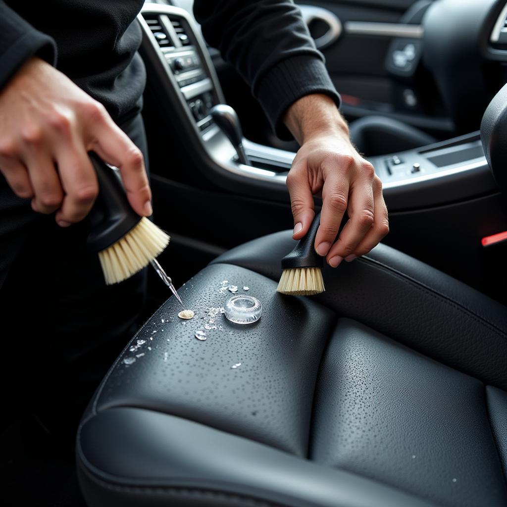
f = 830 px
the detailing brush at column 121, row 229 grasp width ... 2 inches
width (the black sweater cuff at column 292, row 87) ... 4 inches
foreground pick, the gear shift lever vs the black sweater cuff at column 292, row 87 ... The black sweater cuff
